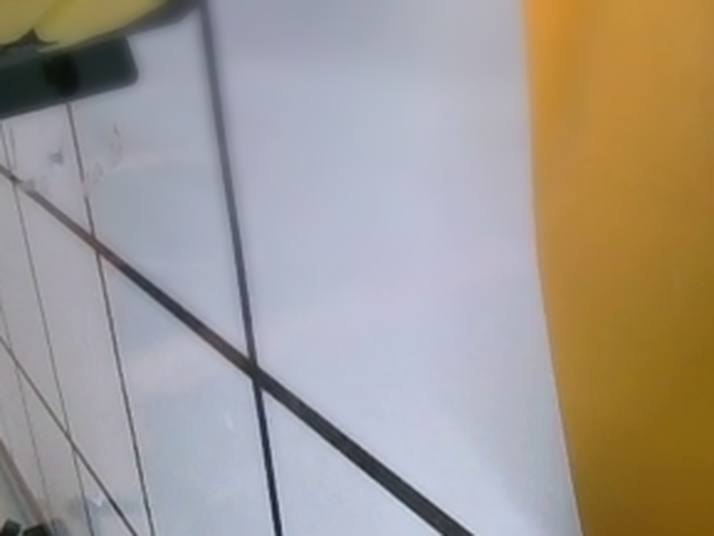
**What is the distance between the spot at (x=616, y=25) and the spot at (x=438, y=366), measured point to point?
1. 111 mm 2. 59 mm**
2

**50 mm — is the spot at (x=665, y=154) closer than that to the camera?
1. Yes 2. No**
2

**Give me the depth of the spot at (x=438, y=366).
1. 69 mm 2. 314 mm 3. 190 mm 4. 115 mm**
4

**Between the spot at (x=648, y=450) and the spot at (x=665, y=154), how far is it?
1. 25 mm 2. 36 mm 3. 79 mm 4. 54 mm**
1

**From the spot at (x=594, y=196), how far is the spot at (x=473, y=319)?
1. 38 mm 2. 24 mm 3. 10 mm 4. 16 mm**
1

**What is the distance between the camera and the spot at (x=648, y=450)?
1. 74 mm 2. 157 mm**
1

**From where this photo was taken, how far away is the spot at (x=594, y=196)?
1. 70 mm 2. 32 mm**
1

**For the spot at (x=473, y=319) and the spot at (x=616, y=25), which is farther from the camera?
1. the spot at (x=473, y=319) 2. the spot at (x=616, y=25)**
1

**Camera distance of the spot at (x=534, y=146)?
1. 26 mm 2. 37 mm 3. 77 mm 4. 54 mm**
3

